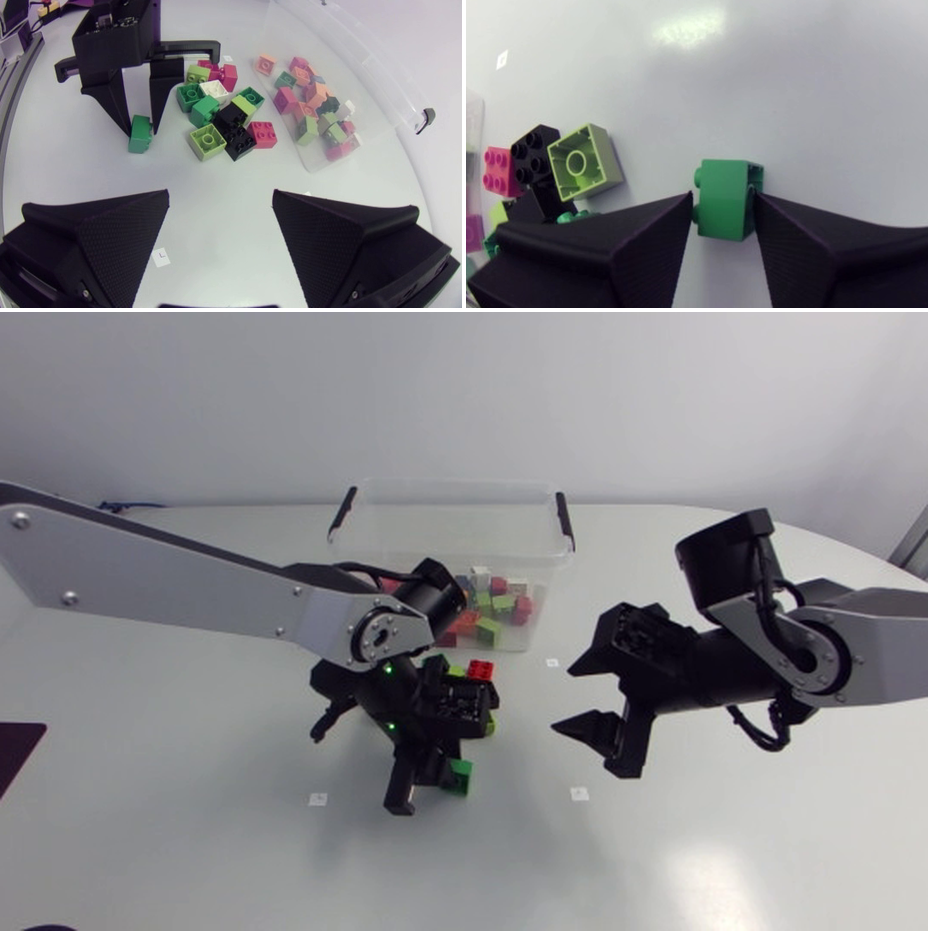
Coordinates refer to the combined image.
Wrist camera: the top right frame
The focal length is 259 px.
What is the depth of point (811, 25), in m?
0.143
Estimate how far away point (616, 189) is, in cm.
13.4
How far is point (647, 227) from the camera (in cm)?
5.8
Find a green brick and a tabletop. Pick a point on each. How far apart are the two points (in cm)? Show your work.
Green brick: pixel (732, 192), depth ≈ 9.8 cm
Tabletop: pixel (825, 92), depth ≈ 13.5 cm
Difference in the image plane ≈ 7.0 cm
Depth difference = 13.5 - 9.8 = 3.7 cm
Distance = √(difference in the image plane² + depth difference²) = √(7.0² + 3.7²) = 7.9 cm
